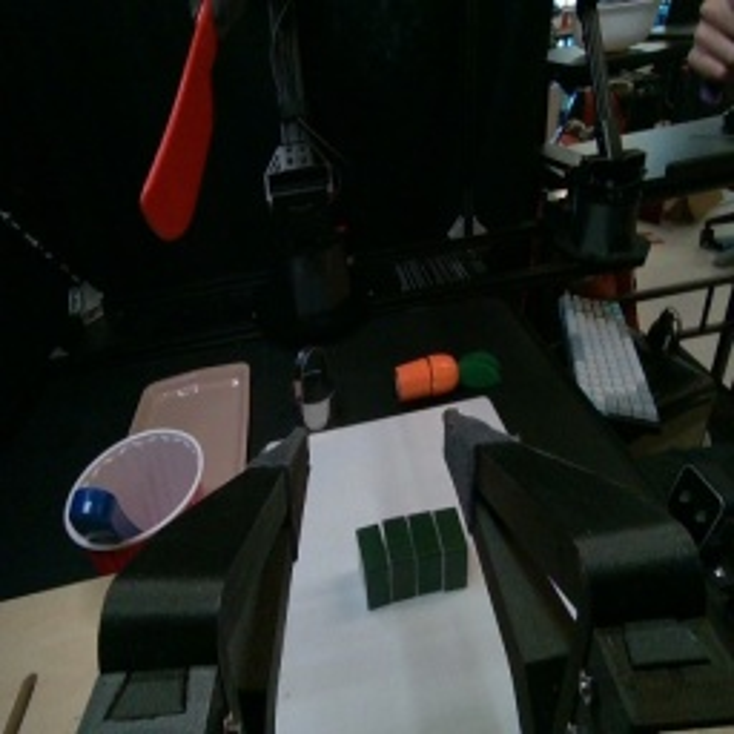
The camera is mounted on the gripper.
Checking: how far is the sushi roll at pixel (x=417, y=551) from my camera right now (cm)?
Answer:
Roughly 37.2 cm from the viewpoint.
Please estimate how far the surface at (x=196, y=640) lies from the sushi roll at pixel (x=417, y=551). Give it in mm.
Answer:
326 mm
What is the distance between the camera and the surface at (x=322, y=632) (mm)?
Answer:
I'd say 376 mm.
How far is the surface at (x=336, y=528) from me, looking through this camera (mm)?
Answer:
The surface at (x=336, y=528) sits about 452 mm away.
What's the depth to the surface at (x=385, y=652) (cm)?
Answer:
It's roughly 35.8 cm from the lens.
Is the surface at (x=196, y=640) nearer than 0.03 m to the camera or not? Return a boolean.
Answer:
false
